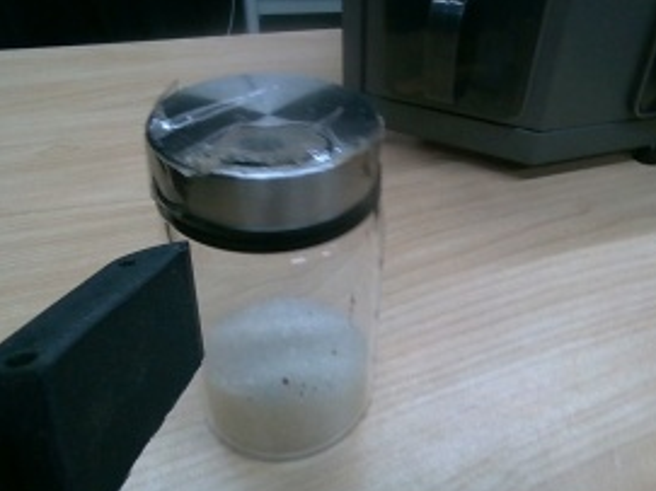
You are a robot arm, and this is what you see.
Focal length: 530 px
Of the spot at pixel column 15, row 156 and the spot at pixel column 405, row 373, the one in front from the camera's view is the spot at pixel column 405, row 373.
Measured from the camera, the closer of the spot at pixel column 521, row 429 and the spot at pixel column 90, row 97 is the spot at pixel column 521, row 429.
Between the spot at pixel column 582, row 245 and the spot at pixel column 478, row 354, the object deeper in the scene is the spot at pixel column 582, row 245.
